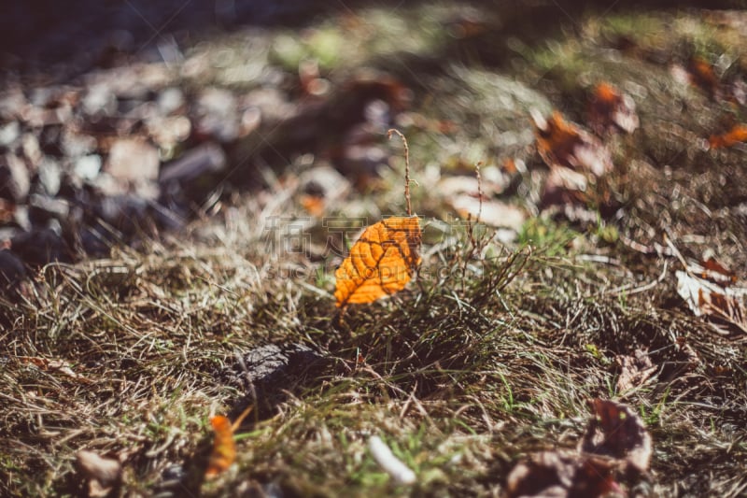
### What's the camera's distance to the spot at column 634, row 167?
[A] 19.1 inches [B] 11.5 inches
A

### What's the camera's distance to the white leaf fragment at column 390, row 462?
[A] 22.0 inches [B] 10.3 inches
B

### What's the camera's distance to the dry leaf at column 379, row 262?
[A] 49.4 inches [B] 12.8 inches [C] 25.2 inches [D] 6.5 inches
B

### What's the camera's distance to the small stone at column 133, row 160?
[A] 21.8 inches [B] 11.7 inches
A

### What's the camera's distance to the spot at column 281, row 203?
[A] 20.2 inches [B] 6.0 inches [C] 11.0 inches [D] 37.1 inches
A

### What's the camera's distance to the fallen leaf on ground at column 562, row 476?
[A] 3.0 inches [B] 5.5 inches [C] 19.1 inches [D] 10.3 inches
D

